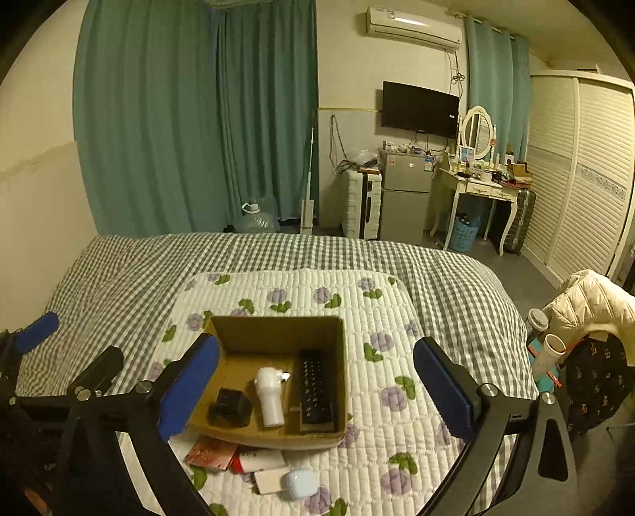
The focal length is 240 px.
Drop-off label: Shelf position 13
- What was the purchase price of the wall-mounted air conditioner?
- Cannot be determined from the photo
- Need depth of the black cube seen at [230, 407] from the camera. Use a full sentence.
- The distance between the lens and the black cube seen at [230, 407] is 292 mm.
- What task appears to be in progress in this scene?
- Sorting small items on a bed
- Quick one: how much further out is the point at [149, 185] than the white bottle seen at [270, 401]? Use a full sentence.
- The distance from the camera to the point at [149, 185] exceeds that to the white bottle seen at [270, 401] by 824 mm.
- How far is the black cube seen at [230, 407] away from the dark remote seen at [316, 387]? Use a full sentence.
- A string stretched from the black cube seen at [230, 407] to the dark remote seen at [316, 387] would measure 134 mm.
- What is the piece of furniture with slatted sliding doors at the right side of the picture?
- It is a white wardrobe.
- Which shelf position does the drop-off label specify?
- Shelf position 13
